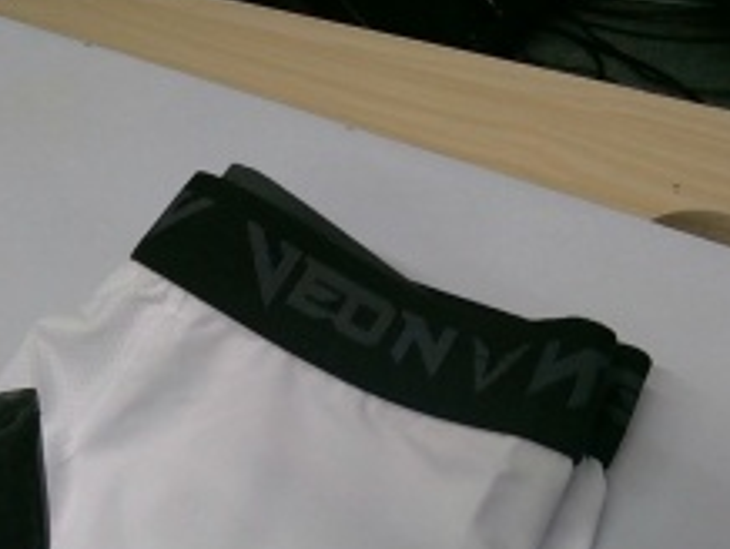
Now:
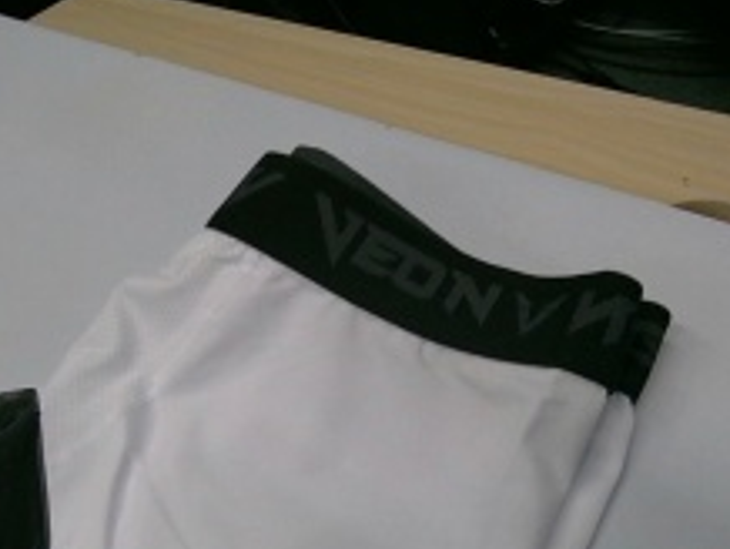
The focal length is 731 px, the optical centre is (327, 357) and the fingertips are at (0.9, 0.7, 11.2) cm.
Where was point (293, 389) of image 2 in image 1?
[223, 447]
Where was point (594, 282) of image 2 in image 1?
[560, 331]
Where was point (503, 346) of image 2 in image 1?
[457, 405]
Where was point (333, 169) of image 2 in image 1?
[267, 192]
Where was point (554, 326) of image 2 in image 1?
[513, 383]
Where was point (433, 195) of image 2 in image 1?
[393, 210]
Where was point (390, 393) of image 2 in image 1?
[329, 457]
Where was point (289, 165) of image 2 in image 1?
[218, 189]
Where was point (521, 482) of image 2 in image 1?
out of view
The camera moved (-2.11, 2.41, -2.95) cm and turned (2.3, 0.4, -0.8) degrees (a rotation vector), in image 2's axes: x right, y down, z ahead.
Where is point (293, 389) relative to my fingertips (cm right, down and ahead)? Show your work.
Same point in image 1: (223, 447)
Lens distortion: small
Corrected for the turn = (223, 447) rotated by (-2.3, -0.4, 0.8) degrees = (216, 476)
Disparity in y = 476 − 389 = 87 px
Pixels from centre = 476 − 357 = 119 px
Depth = (focal length × move down − pixels from centre × move ahead) / disparity = (731 × 2.41 − 119 × (-2.95)) / 87 = (1761.71 − (-351.05)) / 87 = 2112.76 / 87 = 24.3 cm
Right of the camera = (x − centre x) × depth / focal length = (293 − 327) × 24.3 / 731 = -1.1 cm
Down from the camera = (y − centre y) × depth / focal length = (389 − 357) × 24.3 / 731 = 1.1 cm
From the fingertips = (right, down, depth) − fingertips = (-1.1, 1.1, 24.3) − (0.9, 0.7, 11.2) = (-2.0, 0.4, 13.1) cm
If I closed now, would that point be between the fingertips? no
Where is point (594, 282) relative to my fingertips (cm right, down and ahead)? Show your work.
Same point in image 1: (560, 331)
Lens distortion: small
Corrected for the turn = (560, 331) rotated by (-2.3, -0.4, 0.8) degrees = (554, 364)
Disparity in y = 364 − 282 = 82 px
Pixels from centre = 364 − 357 = 7 px
Depth = (focal length × move down − pixels from centre × move ahead) / disparity = (731 × 2.41 − 7 × (-2.95)) / 82 = (1761.71 − (-20.65)) / 82 = 1782.36 / 82 = 21.7 cm
Right of the camera = (x − centre x) × depth / focal length = (594 − 327) × 21.7 / 731 = 7.9 cm
Down from the camera = (y − centre y) × depth / focal length = (282 − 357) × 21.7 / 731 = -2.2 cm
From the fingertips = (right, down, depth) − fingertips = (7.9, -2.2, 21.7) − (0.9, 0.7, 11.2) = (7.0, -2.9, 10.5) cm
If I closed now, would that point be between the fingertips? no
